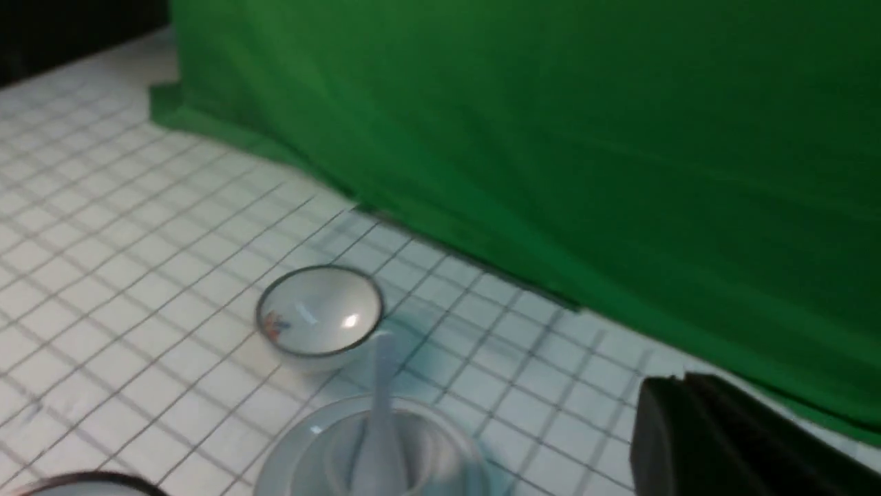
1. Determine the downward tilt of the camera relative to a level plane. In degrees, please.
43
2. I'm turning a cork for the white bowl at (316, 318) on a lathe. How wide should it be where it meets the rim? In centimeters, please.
10.1
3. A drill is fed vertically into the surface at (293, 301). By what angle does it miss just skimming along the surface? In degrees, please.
46
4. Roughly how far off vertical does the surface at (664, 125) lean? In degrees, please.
2
